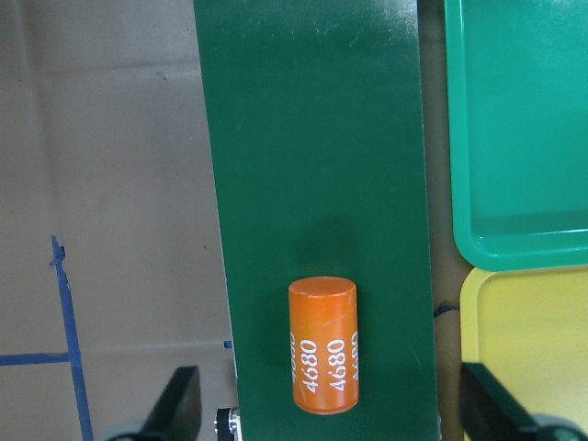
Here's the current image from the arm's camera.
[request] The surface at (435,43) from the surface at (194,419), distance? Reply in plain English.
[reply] approx 0.334 meters
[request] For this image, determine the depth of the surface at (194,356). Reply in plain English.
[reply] It's roughly 0.390 meters from the lens.
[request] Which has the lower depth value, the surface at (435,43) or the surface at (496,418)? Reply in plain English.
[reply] the surface at (496,418)
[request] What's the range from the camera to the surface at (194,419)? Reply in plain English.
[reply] 0.137 meters.
